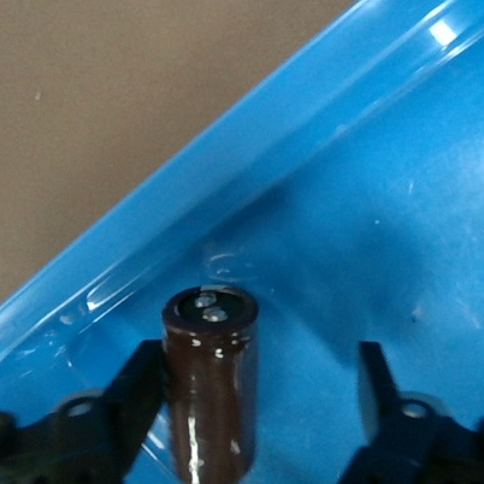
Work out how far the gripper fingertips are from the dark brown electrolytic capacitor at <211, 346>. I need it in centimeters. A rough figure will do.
The separation between the fingertips and the dark brown electrolytic capacitor at <211, 346> measures 5 cm.
